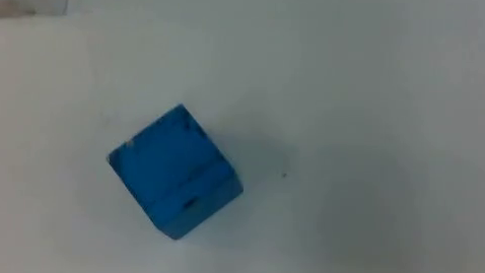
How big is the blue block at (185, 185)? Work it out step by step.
True size ≈ 6.0 cm
Endpoints: (144, 130), (208, 216)
Apparent size = √((208 - 144)² + (216 - 130)²) = 107 px
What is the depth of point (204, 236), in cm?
35.3
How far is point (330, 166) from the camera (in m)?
0.358
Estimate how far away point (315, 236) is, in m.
0.348
